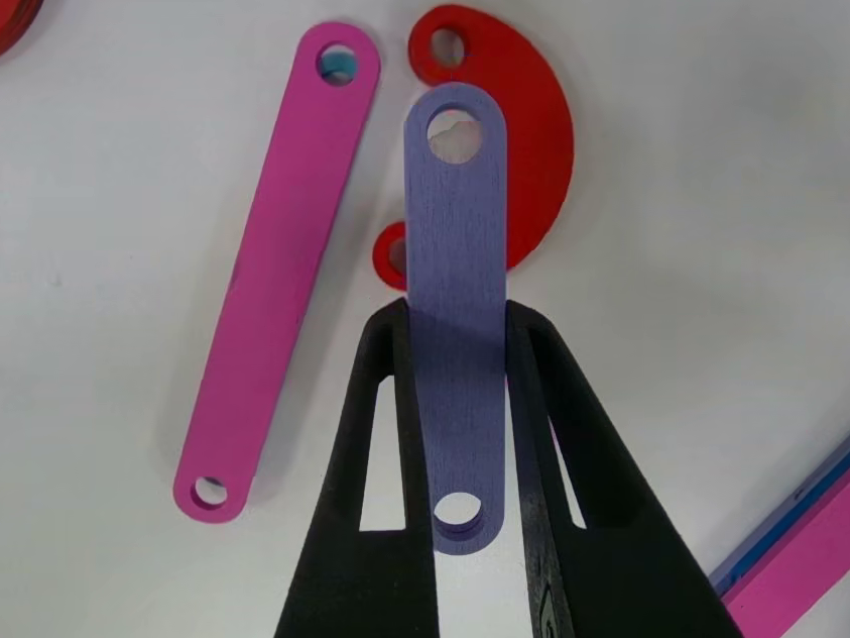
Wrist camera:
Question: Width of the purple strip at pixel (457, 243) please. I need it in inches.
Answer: Close to 0.7 in.

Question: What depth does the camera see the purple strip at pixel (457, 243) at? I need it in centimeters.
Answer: 11.7 cm, roughly.

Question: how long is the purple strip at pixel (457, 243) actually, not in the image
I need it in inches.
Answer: Looks like 3.5 in.

